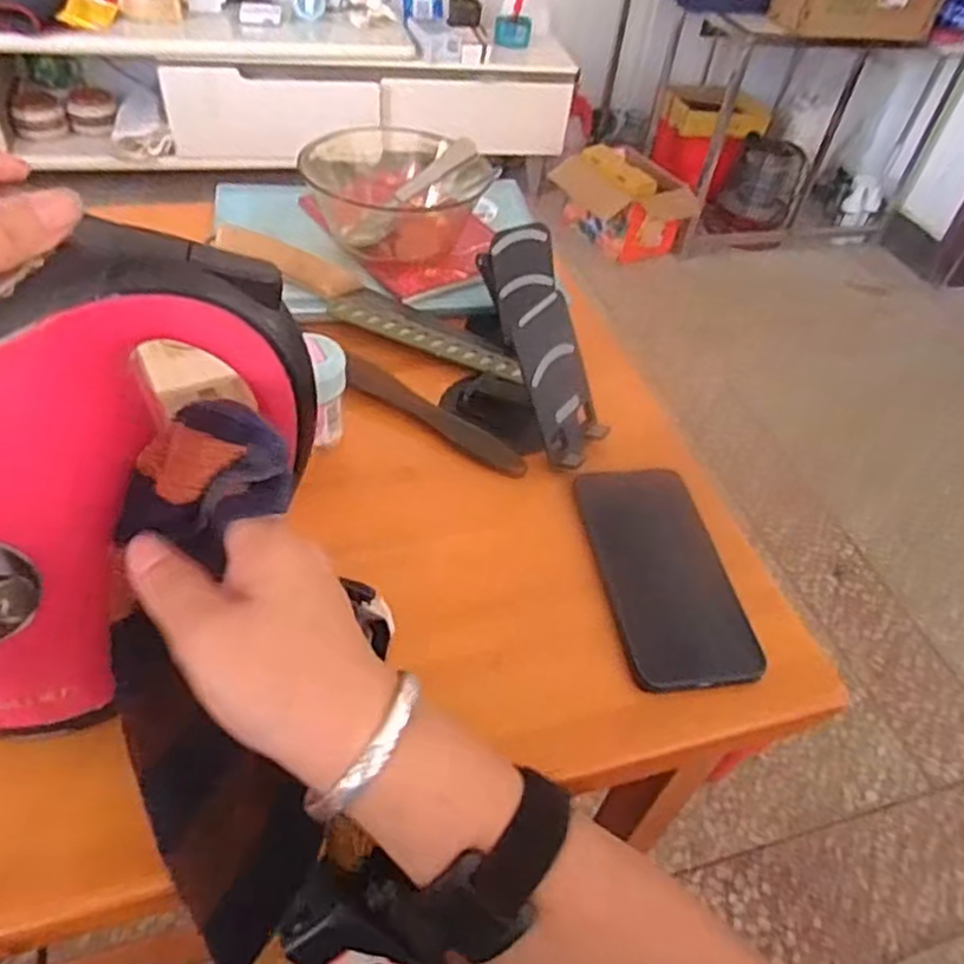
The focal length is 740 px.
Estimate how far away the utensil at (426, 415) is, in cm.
53.9
